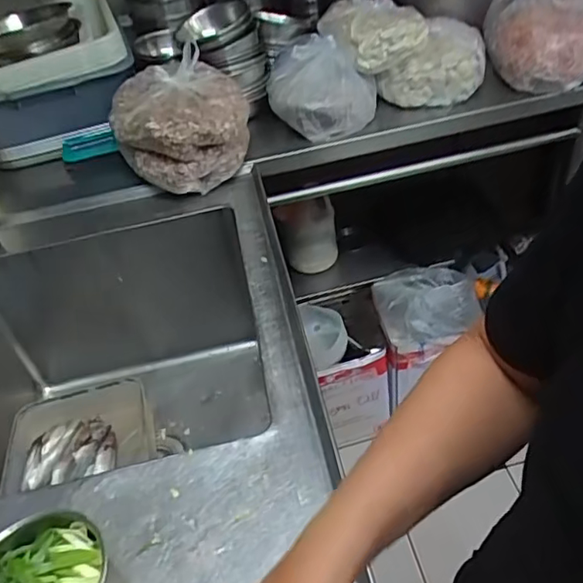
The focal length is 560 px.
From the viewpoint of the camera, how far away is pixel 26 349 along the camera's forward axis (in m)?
1.12

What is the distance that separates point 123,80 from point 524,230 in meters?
1.27

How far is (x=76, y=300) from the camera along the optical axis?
1.09 m

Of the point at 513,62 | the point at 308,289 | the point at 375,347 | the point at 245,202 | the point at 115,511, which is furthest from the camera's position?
the point at 308,289

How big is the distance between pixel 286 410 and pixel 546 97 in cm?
89.4

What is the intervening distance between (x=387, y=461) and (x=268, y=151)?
2.619ft

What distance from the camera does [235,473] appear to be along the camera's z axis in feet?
2.02

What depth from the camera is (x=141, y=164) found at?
1.05 metres

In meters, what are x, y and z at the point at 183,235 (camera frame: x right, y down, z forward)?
(-0.201, -0.104, 1.051)

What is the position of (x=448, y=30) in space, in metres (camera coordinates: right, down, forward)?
(0.311, -0.516, 1.115)

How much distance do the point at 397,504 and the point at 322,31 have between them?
3.445ft

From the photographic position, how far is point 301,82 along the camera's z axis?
1105 mm

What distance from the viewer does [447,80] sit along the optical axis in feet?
3.65

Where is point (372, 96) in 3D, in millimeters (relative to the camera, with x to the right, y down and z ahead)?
(162, -391, 1130)

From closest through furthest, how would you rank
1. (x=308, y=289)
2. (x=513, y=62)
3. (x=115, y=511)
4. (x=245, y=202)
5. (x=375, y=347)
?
(x=115, y=511) < (x=245, y=202) < (x=513, y=62) < (x=375, y=347) < (x=308, y=289)

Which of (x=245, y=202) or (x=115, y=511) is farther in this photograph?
(x=245, y=202)

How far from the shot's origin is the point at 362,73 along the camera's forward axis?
1.12m

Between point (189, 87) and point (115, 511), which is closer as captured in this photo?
point (115, 511)

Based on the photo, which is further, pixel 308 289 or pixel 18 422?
pixel 308 289

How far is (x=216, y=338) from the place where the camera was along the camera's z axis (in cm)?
126.0

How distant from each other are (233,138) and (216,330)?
43.4cm

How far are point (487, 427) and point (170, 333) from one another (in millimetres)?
898

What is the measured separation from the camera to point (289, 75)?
1144 millimetres
